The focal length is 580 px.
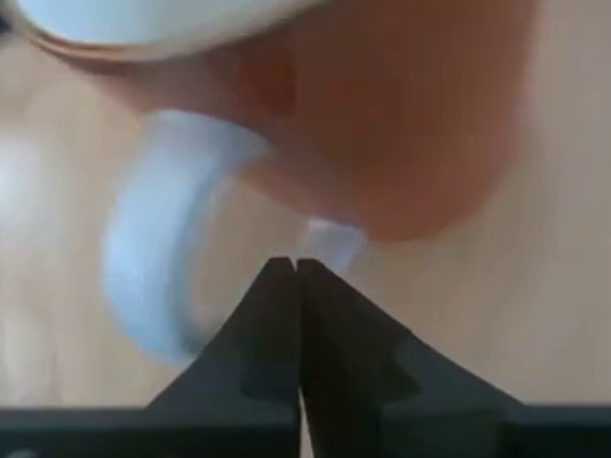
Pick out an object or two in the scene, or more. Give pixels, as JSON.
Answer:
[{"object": "white handle", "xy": [333, 242]}]

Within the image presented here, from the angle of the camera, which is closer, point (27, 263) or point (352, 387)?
point (352, 387)

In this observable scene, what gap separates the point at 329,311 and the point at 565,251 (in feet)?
0.814

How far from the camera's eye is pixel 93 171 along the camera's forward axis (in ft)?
1.437

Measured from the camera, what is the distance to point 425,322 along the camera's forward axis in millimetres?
314

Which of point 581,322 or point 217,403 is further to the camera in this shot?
point 581,322

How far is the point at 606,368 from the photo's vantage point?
278 mm

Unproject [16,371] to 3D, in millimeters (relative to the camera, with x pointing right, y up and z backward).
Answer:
(-211, -105, -404)

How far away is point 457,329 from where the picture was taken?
0.307 m

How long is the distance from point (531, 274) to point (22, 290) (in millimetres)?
355

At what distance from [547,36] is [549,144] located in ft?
0.223

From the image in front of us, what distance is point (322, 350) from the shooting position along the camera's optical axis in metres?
0.080

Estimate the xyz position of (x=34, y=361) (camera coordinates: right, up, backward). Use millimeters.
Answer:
(-195, -96, -400)

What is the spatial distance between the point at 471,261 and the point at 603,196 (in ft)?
0.230

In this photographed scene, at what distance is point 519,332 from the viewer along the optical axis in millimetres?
297

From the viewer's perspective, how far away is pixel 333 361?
75mm

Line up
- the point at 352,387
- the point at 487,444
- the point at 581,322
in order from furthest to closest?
the point at 581,322
the point at 352,387
the point at 487,444

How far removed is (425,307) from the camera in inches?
12.45
